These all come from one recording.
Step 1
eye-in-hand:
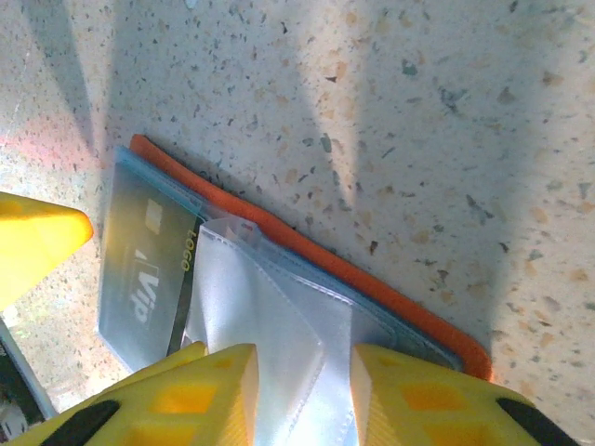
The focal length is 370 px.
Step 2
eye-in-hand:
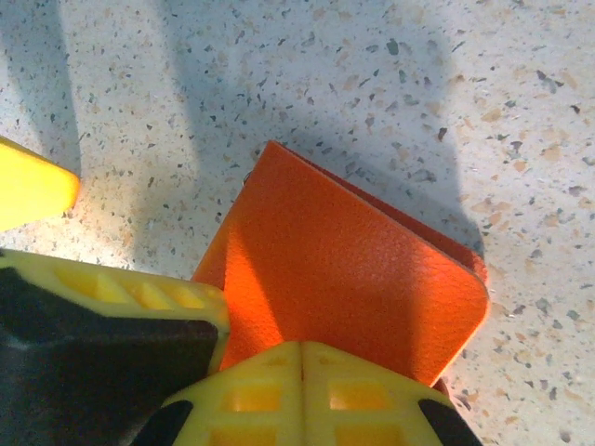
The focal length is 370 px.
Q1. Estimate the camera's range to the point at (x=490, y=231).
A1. Maybe 9.0 cm.

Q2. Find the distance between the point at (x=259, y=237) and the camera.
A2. Around 10.4 cm.

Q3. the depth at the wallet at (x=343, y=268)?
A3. Looks like 9.1 cm.

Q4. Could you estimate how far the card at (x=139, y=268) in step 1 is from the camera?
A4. Approximately 14.3 cm.

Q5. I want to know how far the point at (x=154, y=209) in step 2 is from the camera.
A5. The depth is 13.7 cm.

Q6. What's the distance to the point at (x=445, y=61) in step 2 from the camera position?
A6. Close to 9.7 cm.

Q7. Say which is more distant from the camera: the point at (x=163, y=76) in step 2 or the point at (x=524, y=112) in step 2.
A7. The point at (x=163, y=76) in step 2 is further.

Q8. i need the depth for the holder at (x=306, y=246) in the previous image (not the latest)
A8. It's 10.3 cm away.

